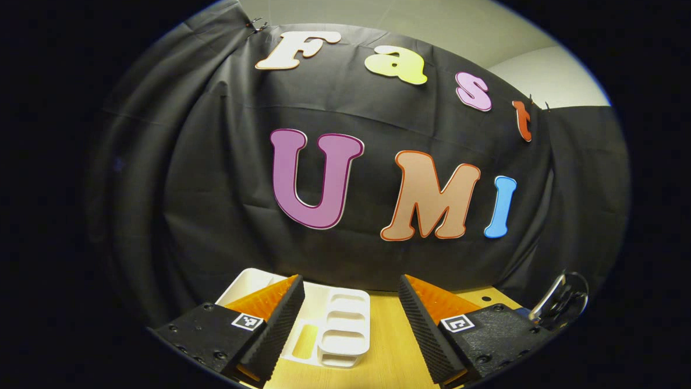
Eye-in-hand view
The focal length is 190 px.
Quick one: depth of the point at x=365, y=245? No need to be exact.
56 cm

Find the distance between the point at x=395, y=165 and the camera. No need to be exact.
49 cm

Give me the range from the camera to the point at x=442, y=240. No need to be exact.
55 cm

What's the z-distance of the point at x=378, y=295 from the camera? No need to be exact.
65 cm

